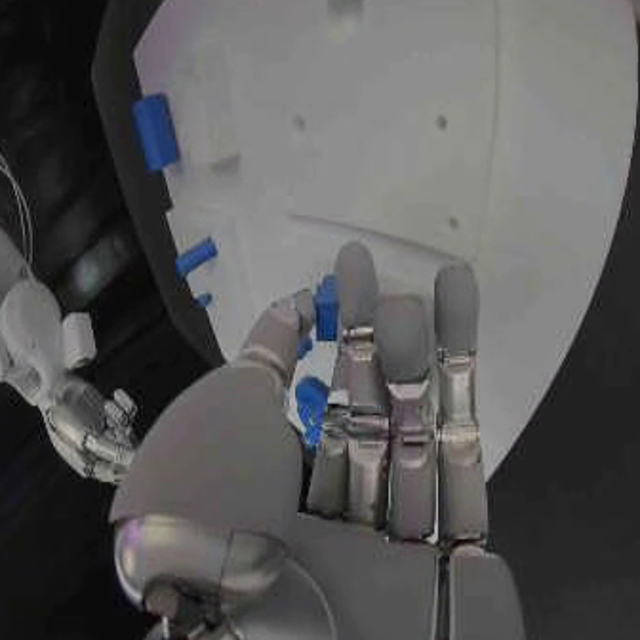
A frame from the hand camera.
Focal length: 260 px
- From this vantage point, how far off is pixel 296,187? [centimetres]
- 14.4 cm
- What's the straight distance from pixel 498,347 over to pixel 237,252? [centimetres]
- 19.8 cm
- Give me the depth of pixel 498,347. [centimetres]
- 10.8 cm
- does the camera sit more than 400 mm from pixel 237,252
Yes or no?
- No
